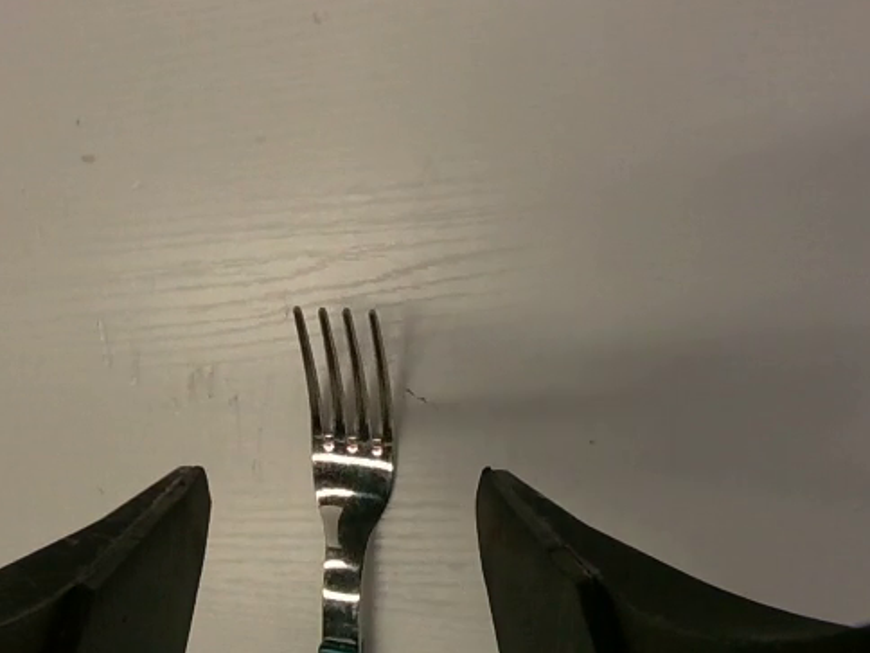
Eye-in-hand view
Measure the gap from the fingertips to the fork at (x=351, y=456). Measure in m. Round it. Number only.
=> 0.05
